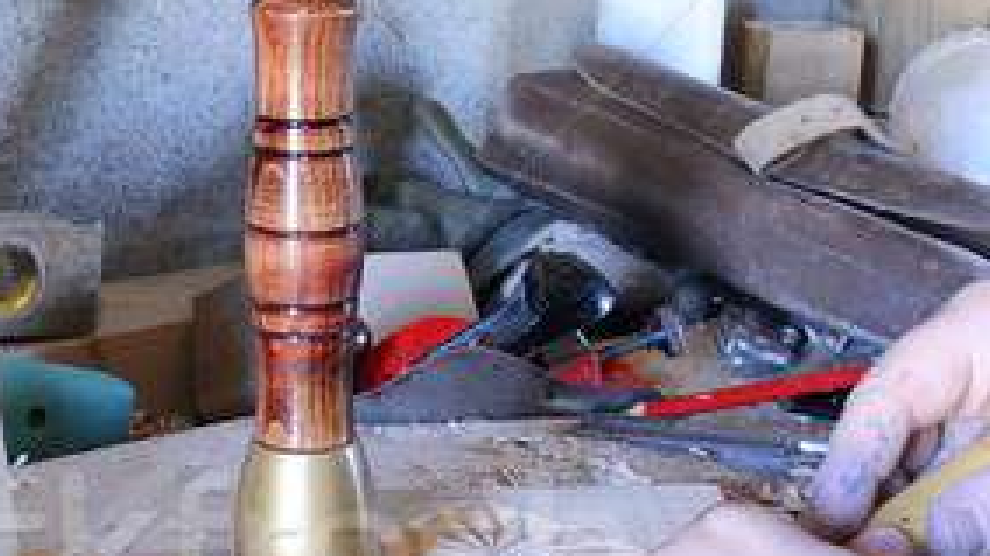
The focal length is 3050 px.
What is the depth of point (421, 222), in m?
1.663
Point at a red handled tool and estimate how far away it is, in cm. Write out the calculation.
Position in the image: (750, 393)
Opposite edges: (624, 410), (862, 375)
Size in pixels = sqrt((862 - 624)^2 + (410 - 375)^2) = 241 px
Real size ≈ 11.3 cm
Depth = focal length * real size / size in pixels = 3050 * 11.3 / 241 = 143.0 cm
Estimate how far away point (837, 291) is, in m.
1.494
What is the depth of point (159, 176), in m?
1.758
